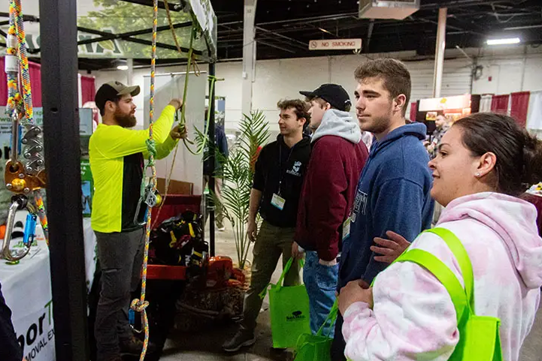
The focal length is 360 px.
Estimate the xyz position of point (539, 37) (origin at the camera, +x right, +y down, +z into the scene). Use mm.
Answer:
(6653, -3565, 9126)

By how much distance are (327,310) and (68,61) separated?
196 centimetres

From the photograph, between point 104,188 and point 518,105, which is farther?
point 518,105

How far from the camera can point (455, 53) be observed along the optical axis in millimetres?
10540

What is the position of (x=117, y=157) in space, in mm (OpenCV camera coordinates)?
(-940, -143, 2191)

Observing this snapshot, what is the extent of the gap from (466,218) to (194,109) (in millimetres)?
3313

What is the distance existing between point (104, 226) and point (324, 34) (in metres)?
9.65

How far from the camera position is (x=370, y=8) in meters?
5.84

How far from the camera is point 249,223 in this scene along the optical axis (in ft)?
9.98

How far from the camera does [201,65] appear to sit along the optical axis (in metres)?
4.97

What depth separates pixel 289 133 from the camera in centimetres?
278

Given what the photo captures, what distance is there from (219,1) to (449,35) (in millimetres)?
6309

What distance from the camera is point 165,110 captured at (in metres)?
2.31

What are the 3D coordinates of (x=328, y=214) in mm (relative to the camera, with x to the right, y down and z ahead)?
(338, 198, 2139)

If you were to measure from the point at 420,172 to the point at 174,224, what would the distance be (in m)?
2.34

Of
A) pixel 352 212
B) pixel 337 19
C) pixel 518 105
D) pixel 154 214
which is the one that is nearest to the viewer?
pixel 352 212

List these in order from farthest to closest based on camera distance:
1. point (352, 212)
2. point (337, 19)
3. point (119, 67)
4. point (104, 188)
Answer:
point (119, 67), point (337, 19), point (104, 188), point (352, 212)

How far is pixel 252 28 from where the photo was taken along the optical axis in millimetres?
5581

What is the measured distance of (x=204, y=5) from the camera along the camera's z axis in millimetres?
2254

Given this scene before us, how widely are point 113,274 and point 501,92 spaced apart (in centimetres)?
1119

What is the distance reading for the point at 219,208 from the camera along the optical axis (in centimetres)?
396

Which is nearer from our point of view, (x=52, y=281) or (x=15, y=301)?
(x=52, y=281)

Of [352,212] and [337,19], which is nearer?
[352,212]
